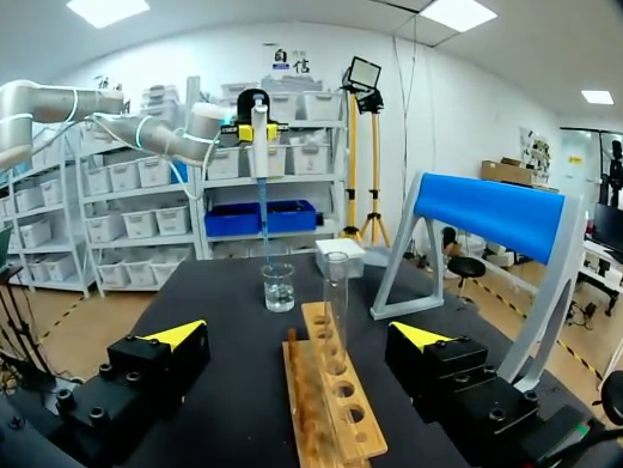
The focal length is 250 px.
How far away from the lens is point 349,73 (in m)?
1.483

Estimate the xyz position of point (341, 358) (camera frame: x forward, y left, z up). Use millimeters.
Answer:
(218, -29, -117)

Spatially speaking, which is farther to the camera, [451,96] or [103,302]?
[451,96]

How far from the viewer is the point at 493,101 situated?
2531 millimetres

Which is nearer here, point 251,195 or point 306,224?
point 306,224

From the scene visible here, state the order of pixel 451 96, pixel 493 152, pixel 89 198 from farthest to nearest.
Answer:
pixel 493 152, pixel 451 96, pixel 89 198

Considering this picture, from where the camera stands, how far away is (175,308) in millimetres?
471

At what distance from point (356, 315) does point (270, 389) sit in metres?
0.230

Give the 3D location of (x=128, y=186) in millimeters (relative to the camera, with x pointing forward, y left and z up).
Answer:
(1628, 1475, 396)

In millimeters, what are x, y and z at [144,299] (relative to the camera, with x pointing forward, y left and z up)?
(1823, 1475, -582)

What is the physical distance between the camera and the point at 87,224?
1.573 metres

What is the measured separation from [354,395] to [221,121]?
0.652 m

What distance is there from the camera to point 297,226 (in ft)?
6.261

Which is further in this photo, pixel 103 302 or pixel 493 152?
pixel 493 152

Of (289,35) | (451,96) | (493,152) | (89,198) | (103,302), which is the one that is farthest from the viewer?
(493,152)

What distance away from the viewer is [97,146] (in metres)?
1.465

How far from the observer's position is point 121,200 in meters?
2.021

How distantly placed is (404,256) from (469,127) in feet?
6.219

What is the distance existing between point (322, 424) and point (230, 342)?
0.221 meters

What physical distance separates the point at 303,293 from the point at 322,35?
8.720 ft

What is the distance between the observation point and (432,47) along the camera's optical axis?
223.3 centimetres

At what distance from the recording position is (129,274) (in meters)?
1.759

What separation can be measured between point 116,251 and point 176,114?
1.521 metres
